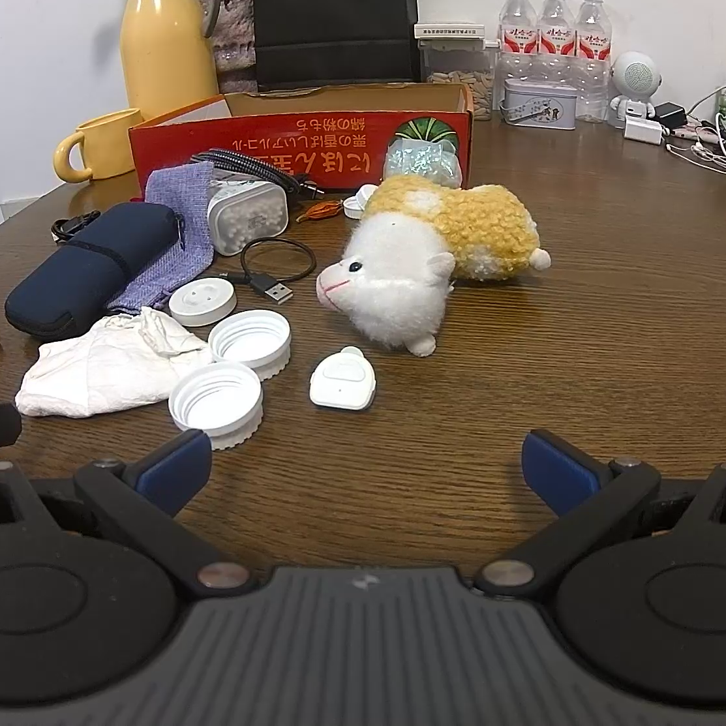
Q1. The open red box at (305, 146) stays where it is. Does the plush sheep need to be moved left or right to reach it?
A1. left

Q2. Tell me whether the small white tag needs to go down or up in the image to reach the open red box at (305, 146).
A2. up

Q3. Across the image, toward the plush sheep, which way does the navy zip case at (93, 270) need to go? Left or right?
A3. right

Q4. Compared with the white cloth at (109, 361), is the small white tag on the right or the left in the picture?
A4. right

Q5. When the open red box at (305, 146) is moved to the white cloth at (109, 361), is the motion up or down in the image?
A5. down

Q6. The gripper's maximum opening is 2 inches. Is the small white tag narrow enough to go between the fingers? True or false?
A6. true

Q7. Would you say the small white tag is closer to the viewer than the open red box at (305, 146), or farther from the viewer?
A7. closer

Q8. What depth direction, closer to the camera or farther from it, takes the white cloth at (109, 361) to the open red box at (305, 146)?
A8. farther

